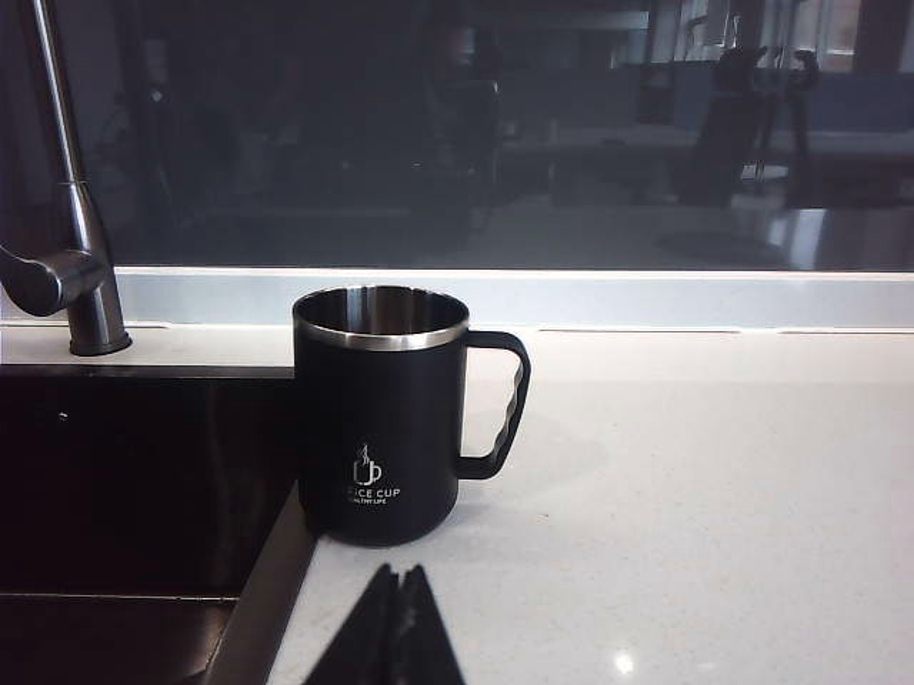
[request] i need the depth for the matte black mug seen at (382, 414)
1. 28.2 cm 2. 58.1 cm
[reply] 1
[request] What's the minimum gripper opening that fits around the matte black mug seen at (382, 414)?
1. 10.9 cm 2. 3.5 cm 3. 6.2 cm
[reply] 1
